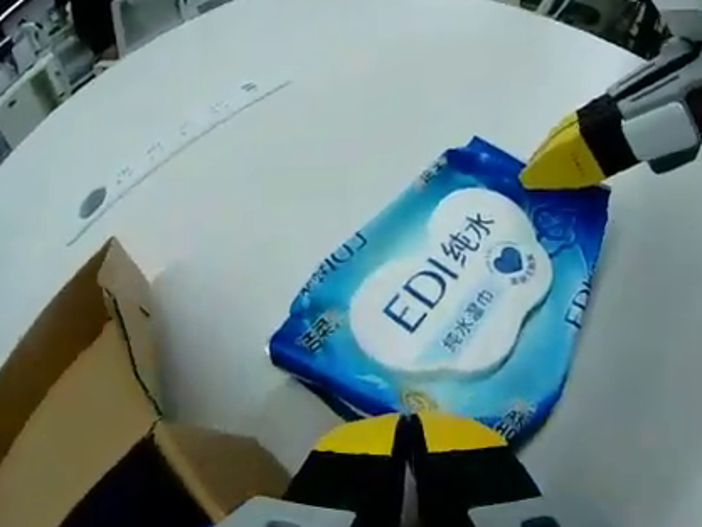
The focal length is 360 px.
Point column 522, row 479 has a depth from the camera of 6.0 cm.
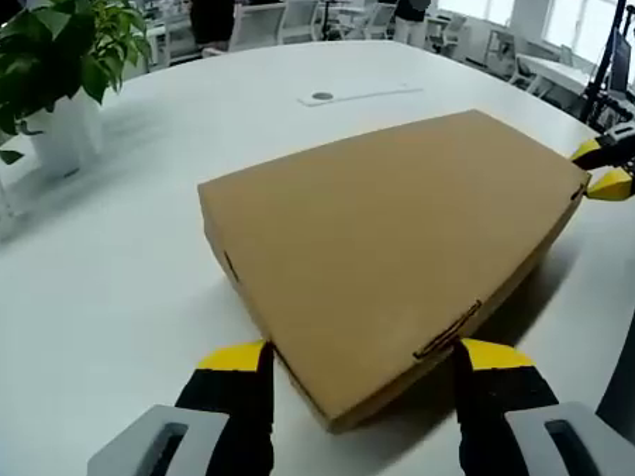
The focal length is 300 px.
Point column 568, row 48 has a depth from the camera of 220.2 cm.
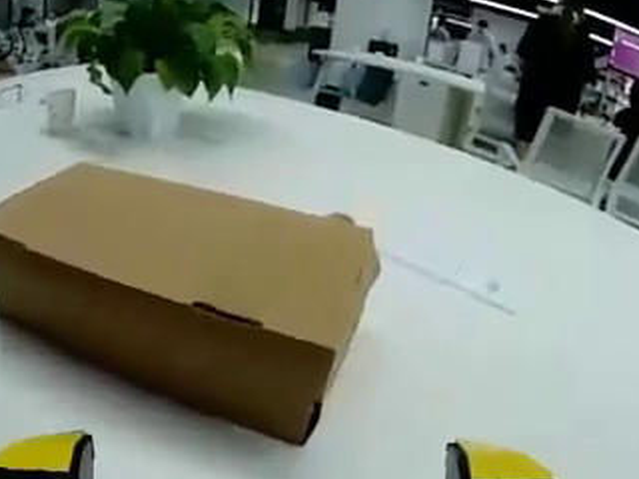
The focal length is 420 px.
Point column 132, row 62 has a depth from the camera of 58.1 cm.
